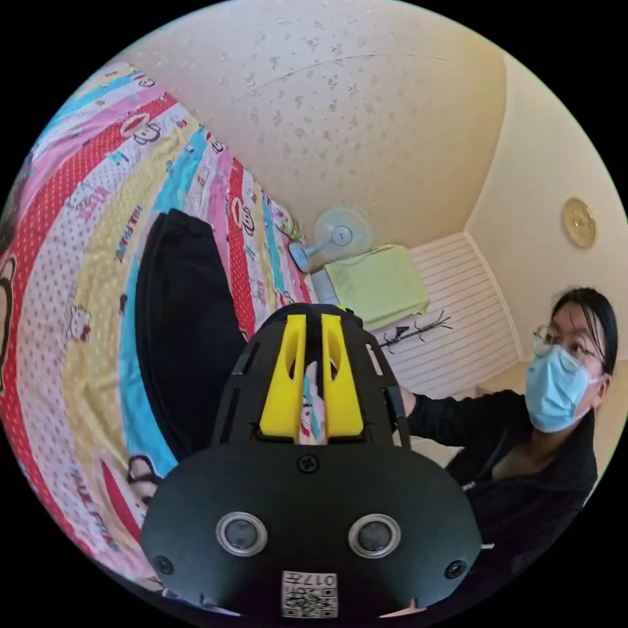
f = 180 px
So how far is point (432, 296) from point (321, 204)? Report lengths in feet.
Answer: Around 6 feet
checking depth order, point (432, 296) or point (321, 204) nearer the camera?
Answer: Point (321, 204)
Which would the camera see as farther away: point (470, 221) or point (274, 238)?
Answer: Point (470, 221)
